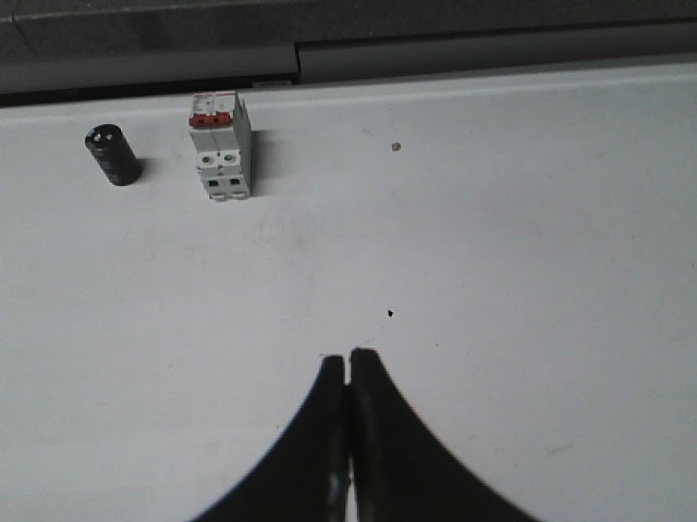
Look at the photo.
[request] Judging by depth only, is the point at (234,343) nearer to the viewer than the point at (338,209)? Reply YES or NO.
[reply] YES
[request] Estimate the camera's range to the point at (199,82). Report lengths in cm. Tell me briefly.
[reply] 52.7 centimeters, roughly.
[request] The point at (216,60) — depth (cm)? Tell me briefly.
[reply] 50.5 centimeters from the camera.
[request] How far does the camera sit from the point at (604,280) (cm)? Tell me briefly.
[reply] Roughly 40.3 centimeters from the viewpoint.
